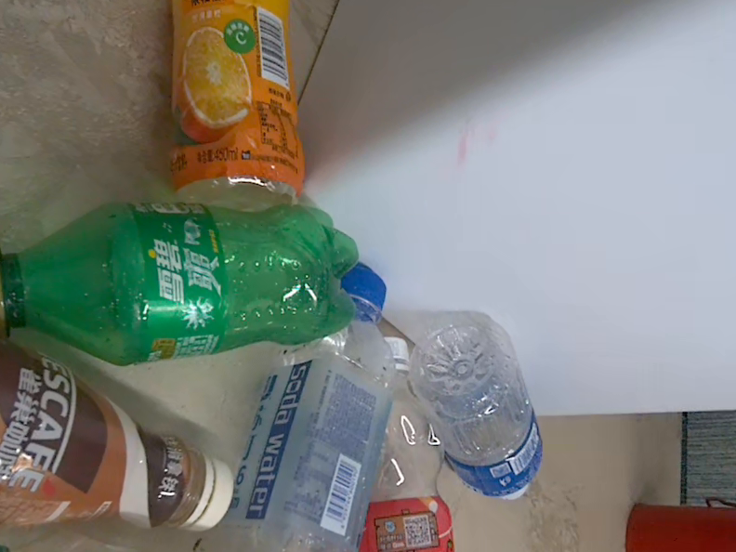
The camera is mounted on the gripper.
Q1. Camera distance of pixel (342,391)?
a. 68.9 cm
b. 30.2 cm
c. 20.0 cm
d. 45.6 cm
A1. b. 30.2 cm

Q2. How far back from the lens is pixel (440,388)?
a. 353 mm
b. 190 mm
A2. a. 353 mm

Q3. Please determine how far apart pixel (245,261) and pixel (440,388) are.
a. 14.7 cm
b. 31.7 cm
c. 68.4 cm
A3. a. 14.7 cm

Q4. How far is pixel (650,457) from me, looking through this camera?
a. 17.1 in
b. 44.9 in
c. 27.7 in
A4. c. 27.7 in

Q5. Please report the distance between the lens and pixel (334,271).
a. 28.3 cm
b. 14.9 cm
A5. a. 28.3 cm

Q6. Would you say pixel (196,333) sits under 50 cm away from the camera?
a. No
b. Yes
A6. b. Yes

